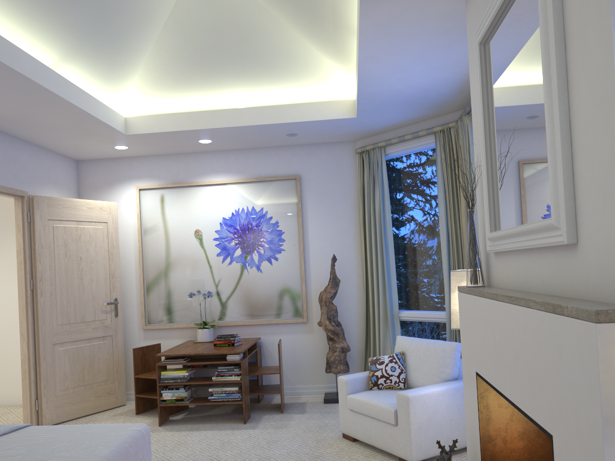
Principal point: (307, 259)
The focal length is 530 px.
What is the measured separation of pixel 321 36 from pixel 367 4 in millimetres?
1386

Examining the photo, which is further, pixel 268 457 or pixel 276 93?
pixel 276 93

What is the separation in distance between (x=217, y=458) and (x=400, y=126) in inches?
125

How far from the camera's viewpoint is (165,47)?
164 inches

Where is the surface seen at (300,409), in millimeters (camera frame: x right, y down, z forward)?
(-62, 1351, 4769)

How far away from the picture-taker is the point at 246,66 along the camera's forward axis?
431 cm

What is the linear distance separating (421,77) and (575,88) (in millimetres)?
2323

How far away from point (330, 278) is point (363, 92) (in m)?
1.90

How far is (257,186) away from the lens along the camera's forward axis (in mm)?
5337

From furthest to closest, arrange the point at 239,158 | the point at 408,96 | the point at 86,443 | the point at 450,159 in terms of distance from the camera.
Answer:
the point at 239,158 > the point at 450,159 > the point at 408,96 > the point at 86,443

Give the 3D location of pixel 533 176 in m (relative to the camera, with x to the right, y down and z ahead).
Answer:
(0.72, -0.26, 1.70)

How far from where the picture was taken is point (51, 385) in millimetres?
4659

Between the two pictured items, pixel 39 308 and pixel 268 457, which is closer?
pixel 268 457

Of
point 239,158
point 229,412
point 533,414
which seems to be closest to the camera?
point 533,414

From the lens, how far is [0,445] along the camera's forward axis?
7.95 ft

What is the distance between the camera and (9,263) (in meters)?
5.55

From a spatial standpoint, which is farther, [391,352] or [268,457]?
[391,352]

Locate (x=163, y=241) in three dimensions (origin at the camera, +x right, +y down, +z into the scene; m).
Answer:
(-1.47, -0.18, 5.41)

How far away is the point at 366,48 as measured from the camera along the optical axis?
3.06 metres

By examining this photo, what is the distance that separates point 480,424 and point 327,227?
324 cm

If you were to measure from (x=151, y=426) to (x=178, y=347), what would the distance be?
721 mm

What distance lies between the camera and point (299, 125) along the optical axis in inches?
181

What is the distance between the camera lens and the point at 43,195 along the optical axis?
4.86 m
